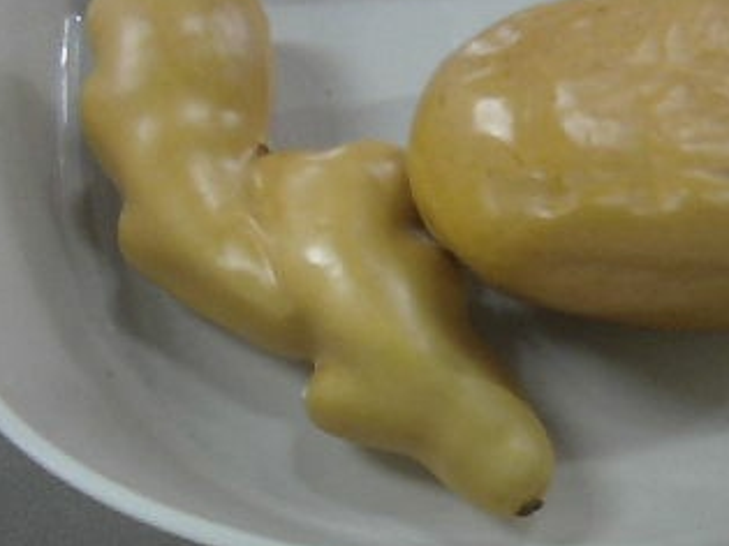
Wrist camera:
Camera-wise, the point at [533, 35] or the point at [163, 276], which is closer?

the point at [533, 35]

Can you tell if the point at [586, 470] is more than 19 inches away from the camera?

no

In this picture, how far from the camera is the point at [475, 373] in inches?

about 7.6 inches

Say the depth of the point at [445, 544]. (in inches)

about 8.0 inches

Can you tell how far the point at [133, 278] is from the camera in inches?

about 9.3 inches

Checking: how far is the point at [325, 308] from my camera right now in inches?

about 7.8 inches

